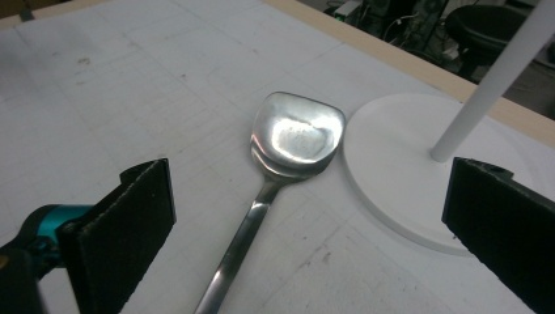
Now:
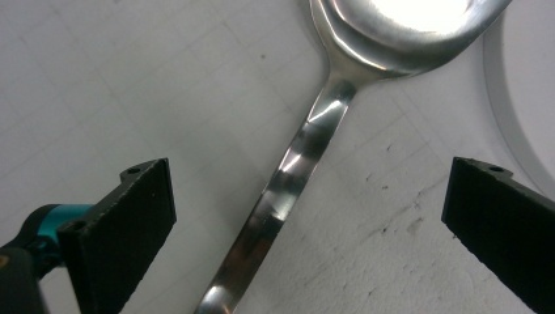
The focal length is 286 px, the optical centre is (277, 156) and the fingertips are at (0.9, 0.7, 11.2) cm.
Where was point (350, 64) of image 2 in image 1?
[275, 177]
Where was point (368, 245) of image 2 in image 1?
[300, 273]
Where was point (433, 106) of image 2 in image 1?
[324, 194]
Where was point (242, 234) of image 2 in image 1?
[223, 262]
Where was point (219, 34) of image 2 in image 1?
[207, 172]
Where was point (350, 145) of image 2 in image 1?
[281, 218]
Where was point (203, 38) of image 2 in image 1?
[198, 174]
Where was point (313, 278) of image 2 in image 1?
[268, 299]
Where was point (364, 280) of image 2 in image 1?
[302, 297]
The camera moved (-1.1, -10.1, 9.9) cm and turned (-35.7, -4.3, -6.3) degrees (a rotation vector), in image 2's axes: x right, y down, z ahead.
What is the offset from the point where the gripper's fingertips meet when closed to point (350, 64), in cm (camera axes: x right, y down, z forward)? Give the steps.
In image 1: (275, 177)
Lens distortion: small
Without the rotation = (275, 177) rotated by (35.7, 4.3, 6.3) degrees = (307, -18)
Shift in y = -18 - 64 = -82 px
Pixels from centre = -18 - 156 = -174 px
Depth = (focal length * move down - pixels from centre * move ahead) / shift = (286 * (-10.1) - (-174) * 9.9) / (-82) = (-2888.6 - (-1722.6)) / (-82) = -1166 / (-82) = 14.2 cm
Right of the camera = (x - centre x) * depth / focal length = (350 - 277) * 14.2 / 286 = 3.6 cm
Down from the camera = (y - centre y) * depth / focal length = (64 - 156) * 14.2 / 286 = -4.6 cm
Offset = (right, down, depth) - fingertips = (3.6, -4.6, 14.2) - (0.9, 0.7, 11.2) = (2.7, -5.3, 3.0) cm
Is that point where the fingertips would close? no
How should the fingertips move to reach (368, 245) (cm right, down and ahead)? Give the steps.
In image 1: (300, 273)
Lens distortion: small
Without the rotation = (300, 273) rotated by (35.7, 4.3, 6.3) degrees = (318, 91)
Shift in y = 91 - 245 = -154 px
Pixels from centre = 91 - 156 = -65 px
Depth = (focal length * move down - pixels from centre * move ahead) / shift = (286 * (-10.1) - (-65) * 9.9) / (-154) = (-2888.6 - (-643.5)) / (-154) = -2245.1 / (-154) = 14.6 cm
Right of the camera = (x - centre x) * depth / focal length = (368 - 277) * 14.6 / 286 = 4.6 cm
Down from the camera = (y - centre y) * depth / focal length = (245 - 156) * 14.6 / 286 = 4.5 cm
Offset = (right, down, depth) - fingertips = (4.6, 4.5, 14.6) - (0.9, 0.7, 11.2) = (3.7, 3.8, 3.4) cm
Is that point where the fingertips would close? no
